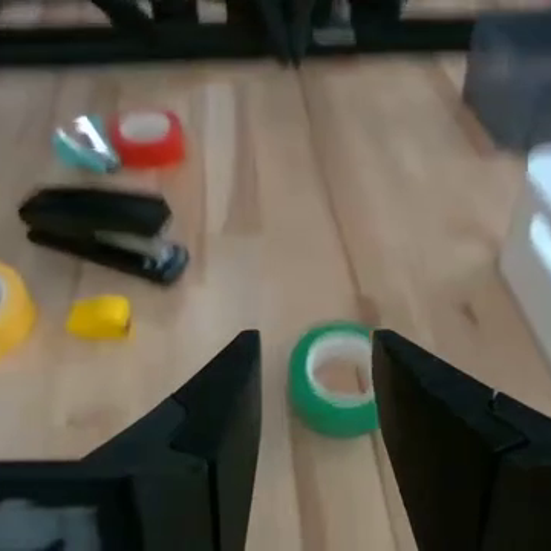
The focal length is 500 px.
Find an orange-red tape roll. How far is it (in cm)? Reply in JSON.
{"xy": [149, 135], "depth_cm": 43.4}
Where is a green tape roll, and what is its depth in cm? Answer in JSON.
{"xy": [339, 414], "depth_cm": 25.7}
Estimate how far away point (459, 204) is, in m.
0.403
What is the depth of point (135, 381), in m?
0.294
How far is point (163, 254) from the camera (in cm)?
34.4
